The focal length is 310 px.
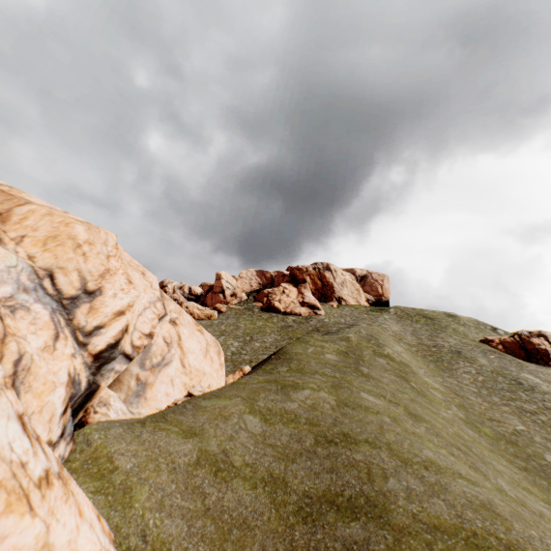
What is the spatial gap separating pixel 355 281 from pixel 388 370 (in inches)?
2129

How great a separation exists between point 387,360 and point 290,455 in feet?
57.8

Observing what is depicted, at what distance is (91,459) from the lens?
891 cm

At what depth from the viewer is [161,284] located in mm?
75229

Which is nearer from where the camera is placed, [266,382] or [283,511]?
[283,511]

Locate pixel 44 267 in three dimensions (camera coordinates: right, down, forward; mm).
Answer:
(-7274, -244, 9709)

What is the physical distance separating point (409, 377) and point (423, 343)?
82.7ft

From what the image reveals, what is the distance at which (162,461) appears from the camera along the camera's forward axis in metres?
9.65

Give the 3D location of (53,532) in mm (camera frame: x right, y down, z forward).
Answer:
(-3674, 4257, 5144)

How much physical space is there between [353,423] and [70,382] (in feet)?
34.7

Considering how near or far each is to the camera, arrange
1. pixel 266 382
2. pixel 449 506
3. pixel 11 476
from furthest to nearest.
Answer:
1. pixel 266 382
2. pixel 449 506
3. pixel 11 476

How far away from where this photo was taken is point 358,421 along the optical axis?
524 inches

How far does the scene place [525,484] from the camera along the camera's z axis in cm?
1419

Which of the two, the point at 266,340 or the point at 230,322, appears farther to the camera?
the point at 230,322

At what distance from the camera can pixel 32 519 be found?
478 cm

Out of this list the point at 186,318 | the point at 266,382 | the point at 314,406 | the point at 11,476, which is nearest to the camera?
the point at 11,476

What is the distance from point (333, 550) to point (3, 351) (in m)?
8.83

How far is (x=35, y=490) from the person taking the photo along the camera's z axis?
17.1ft

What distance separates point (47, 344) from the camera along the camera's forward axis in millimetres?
8739

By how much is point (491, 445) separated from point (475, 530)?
13415mm

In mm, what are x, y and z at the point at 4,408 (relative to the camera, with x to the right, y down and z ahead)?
(-4891, 2406, 5573)

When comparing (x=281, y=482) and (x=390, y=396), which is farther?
(x=390, y=396)

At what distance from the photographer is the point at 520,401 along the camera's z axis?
26.8m
